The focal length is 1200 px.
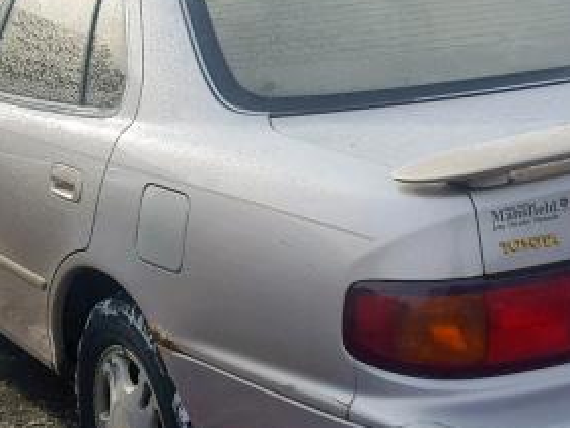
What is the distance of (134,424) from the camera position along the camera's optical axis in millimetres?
2952

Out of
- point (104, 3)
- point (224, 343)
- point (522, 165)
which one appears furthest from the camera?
point (104, 3)

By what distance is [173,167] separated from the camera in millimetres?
2670

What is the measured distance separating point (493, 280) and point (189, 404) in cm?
83

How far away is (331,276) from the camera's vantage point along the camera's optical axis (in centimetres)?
224

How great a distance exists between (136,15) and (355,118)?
72cm

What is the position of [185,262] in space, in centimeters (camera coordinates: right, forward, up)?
(-21, 258, -10)

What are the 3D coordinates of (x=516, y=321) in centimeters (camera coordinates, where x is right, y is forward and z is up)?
(42, 215, -19)

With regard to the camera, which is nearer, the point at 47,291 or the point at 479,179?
the point at 479,179

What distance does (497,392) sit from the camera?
7.05 feet

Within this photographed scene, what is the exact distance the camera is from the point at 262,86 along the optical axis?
9.11 ft

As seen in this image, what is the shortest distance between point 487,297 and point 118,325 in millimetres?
1062

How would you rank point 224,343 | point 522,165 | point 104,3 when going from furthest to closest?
point 104,3
point 224,343
point 522,165

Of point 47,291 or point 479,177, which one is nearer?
point 479,177

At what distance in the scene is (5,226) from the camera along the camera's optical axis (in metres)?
3.39

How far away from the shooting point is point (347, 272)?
7.26ft

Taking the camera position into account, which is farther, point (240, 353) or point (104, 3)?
point (104, 3)

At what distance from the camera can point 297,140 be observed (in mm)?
2528

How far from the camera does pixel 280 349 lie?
236 cm

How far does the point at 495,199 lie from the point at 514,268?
129 millimetres

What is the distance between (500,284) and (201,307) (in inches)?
27.2

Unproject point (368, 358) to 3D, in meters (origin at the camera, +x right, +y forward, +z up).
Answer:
(0.15, 2.21, -0.26)

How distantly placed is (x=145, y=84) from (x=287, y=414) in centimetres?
95
